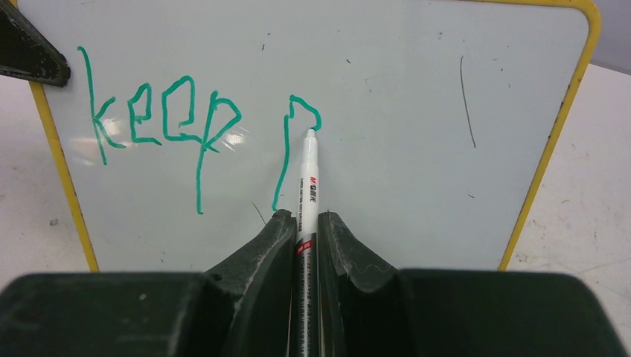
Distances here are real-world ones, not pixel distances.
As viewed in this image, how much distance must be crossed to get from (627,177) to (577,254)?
13.3 centimetres

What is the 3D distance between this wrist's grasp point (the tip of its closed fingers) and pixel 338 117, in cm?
6.4

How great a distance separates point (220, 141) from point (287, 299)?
0.117 m

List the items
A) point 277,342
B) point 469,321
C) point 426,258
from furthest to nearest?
point 426,258 → point 277,342 → point 469,321

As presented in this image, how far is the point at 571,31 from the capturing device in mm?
165

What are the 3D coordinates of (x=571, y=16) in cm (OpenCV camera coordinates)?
(13.1, -8.2, 16.2)

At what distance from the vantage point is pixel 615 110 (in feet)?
1.332

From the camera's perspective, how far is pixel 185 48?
164 mm

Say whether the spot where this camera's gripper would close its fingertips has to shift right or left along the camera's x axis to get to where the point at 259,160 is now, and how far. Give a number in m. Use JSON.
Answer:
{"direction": "left", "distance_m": 0.029}

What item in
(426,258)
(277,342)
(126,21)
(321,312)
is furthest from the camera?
(426,258)

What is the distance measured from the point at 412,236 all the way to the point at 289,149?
103 millimetres

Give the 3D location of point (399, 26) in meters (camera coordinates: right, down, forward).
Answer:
(0.043, -0.077, 0.162)

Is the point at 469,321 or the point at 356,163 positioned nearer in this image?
the point at 469,321

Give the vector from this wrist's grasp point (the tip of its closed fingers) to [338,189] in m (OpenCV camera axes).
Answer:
(0.019, -0.011, 0.053)

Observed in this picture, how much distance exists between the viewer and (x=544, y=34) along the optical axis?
0.543ft

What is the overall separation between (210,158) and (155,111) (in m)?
0.040

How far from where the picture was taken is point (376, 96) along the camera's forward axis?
177 millimetres

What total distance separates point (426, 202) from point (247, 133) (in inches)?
4.73

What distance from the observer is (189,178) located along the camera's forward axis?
19.8 cm

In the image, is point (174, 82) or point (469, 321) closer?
point (469, 321)

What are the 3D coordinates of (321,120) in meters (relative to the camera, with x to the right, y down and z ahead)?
(0.005, -0.033, 0.183)

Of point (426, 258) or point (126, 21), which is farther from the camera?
point (426, 258)

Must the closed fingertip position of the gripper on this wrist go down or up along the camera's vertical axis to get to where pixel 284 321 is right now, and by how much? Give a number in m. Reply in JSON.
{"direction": "down", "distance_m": 0.022}

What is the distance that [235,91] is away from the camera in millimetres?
175

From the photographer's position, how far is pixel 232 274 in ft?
0.243

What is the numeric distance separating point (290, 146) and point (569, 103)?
0.160 metres

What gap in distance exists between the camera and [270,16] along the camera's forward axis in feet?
0.520
